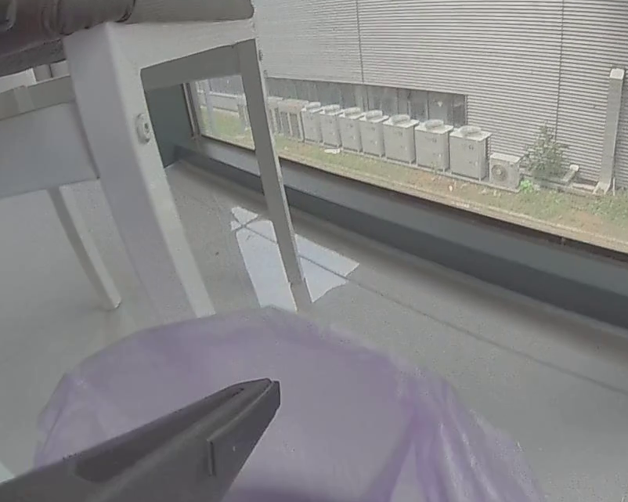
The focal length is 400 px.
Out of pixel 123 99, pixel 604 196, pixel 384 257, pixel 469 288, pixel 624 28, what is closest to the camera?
pixel 123 99

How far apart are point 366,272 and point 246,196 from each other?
0.44m

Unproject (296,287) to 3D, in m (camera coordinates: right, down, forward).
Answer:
(-0.029, 0.058, 0.685)

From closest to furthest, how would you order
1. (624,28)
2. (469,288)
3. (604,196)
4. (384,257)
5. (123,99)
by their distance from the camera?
(123,99) → (624,28) → (604,196) → (469,288) → (384,257)

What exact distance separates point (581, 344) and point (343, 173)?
0.57m

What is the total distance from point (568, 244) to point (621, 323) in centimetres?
13.9

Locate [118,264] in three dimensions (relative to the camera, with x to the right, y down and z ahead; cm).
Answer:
(-40.1, 3.4, 85.2)

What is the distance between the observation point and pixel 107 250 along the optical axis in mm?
914

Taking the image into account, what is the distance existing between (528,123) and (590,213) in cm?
15.8

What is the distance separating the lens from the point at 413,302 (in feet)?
1.94

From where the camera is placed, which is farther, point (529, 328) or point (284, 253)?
point (284, 253)

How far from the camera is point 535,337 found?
47.4cm

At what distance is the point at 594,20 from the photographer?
13.76 inches

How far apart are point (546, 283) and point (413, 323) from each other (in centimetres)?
19.5

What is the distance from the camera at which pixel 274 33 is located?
83.5cm

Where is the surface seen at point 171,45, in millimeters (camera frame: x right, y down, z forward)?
(-92, -116, 230)

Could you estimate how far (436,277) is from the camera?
2.043 feet

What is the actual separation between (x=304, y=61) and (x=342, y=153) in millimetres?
206

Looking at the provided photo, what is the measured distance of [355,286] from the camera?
2.147 ft

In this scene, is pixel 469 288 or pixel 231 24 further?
pixel 469 288

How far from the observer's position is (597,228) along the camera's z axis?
47.0 centimetres

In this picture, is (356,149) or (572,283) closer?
(572,283)

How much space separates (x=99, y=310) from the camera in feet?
2.41
